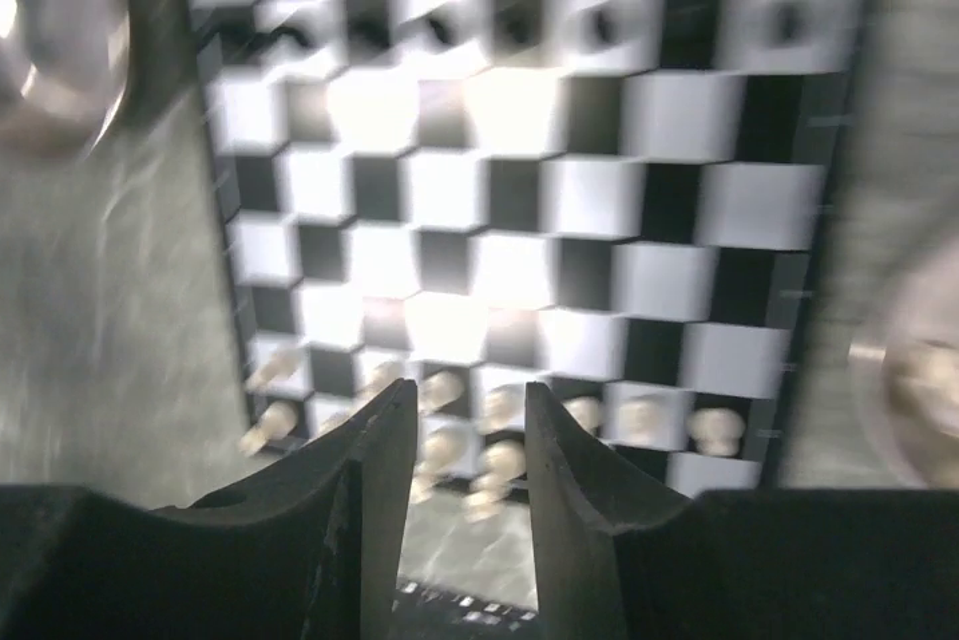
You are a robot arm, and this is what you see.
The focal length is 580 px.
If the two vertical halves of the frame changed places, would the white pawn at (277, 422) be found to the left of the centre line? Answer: No.
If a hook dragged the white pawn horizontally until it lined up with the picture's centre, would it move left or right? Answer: Right.
